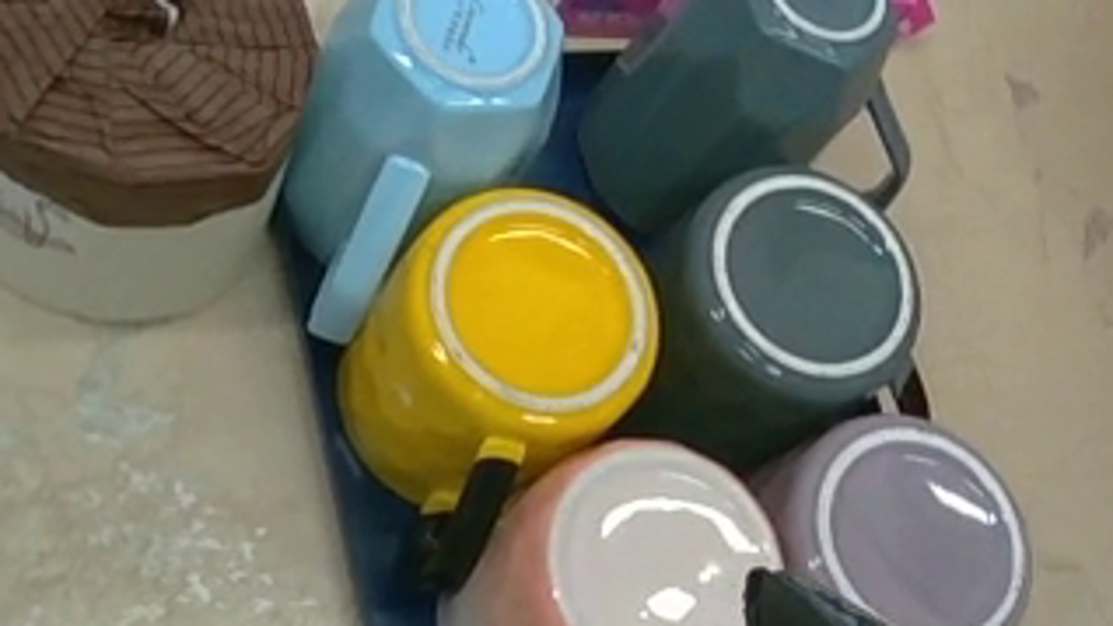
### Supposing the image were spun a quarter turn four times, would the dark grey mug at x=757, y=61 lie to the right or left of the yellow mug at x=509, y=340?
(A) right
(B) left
A

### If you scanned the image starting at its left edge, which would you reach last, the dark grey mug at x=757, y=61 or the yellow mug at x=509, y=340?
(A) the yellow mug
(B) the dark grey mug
B

